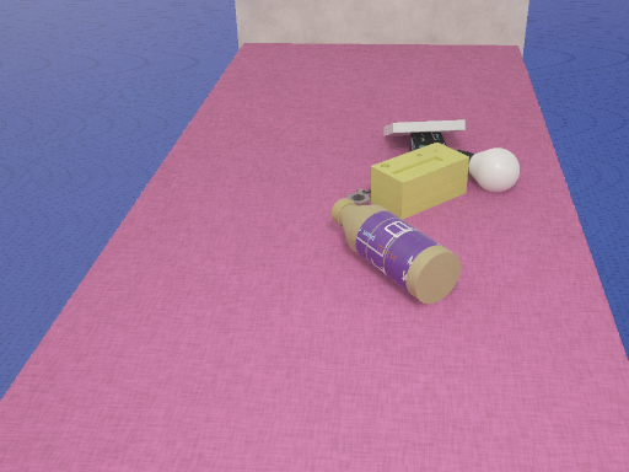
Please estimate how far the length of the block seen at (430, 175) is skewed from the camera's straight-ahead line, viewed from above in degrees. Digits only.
55
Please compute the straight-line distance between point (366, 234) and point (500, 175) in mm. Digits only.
228
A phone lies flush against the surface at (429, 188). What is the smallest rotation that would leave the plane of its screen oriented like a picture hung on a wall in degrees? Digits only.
0
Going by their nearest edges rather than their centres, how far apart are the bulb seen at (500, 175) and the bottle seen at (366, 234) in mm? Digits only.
163
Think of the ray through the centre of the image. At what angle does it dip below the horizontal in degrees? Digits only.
31
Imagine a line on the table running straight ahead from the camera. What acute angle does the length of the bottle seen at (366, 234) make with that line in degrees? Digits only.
32
